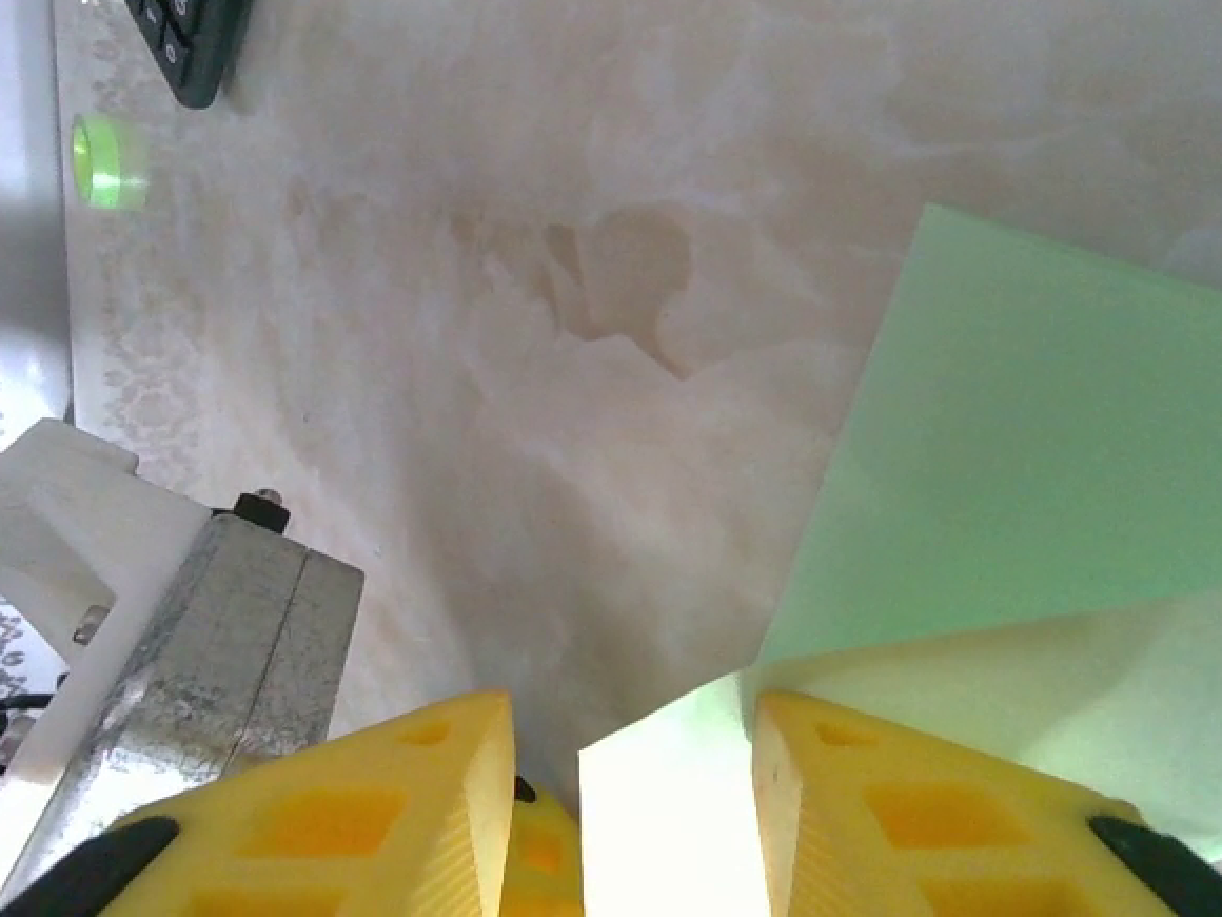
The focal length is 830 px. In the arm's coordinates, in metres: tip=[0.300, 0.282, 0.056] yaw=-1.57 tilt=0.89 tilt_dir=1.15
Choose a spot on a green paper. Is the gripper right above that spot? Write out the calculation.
Green paper: pixel (1073, 437)
Going straight down, the gripper lands at: (869, 628)
Offset right in the image ~ 0.026 m
Offset up in the image ~ 0.031 m
Image right, in the arm's axes = (cos(yaw), sin(yaw)) = (cos(-1.57), sin(-1.57)) = (0.001, -1.000)
Image up, in the arm's axes = (-sin(yaw), cos(yaw)) = (1.000, 0.001)
Move = offset right * image right + offset up * image up = 0.026 * (0.001, -1.000) + 0.031 * (1.000, 0.001) = (0.031, -0.026) m
Goal = tip + move = (0.300, 0.282) + (0.031, -0.026) = (0.331, 0.256) m
Length of the move = sqrt(0.031**2 + (-0.026)**2) = 0.040 m
Lined up (within 0.02 m)? 0.040 >= 0.02, so no
